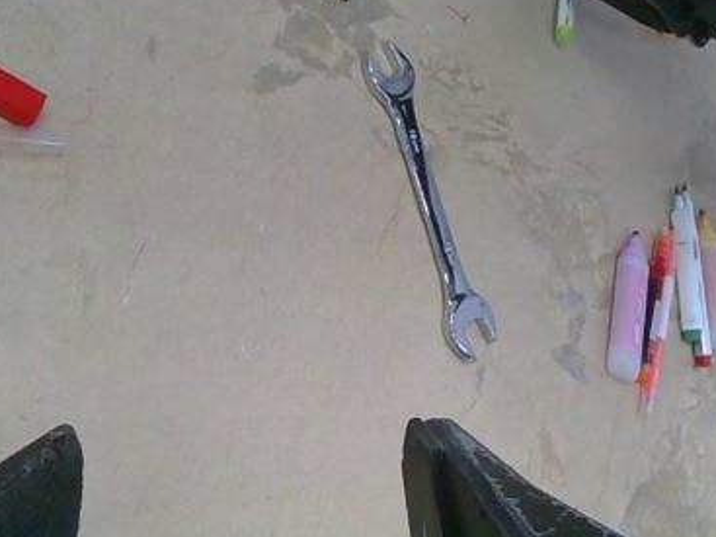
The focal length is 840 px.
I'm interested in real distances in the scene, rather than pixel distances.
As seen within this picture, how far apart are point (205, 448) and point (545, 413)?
0.726 feet

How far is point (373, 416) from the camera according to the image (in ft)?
1.307

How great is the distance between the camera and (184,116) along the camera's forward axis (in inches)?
14.35

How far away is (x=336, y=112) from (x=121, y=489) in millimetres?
213

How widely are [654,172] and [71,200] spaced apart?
0.438 meters

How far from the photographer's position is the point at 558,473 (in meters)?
0.477

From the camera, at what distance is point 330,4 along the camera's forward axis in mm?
438

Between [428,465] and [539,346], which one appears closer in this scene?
[428,465]

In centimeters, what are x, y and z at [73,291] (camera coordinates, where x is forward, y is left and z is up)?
(31.4, 11.0, -0.9)

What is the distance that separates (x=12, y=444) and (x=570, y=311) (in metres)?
0.341

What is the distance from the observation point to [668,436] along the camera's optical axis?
557 millimetres

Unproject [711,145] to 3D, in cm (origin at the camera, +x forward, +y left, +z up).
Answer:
(68.1, -27.6, 9.6)

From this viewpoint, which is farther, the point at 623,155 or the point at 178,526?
the point at 623,155

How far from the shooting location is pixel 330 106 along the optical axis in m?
0.422

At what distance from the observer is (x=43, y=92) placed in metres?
0.323

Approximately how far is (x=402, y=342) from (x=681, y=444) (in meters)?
0.252

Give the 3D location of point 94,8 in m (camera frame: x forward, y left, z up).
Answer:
(0.346, 0.111, 0.108)

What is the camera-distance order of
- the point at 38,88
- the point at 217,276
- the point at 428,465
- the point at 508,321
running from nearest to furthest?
the point at 428,465 → the point at 38,88 → the point at 217,276 → the point at 508,321

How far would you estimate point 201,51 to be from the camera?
377 mm

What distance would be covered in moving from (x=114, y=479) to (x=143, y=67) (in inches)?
6.77

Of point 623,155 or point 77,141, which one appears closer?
point 77,141

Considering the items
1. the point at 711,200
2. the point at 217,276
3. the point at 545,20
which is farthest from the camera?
the point at 711,200

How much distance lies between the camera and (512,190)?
504 mm
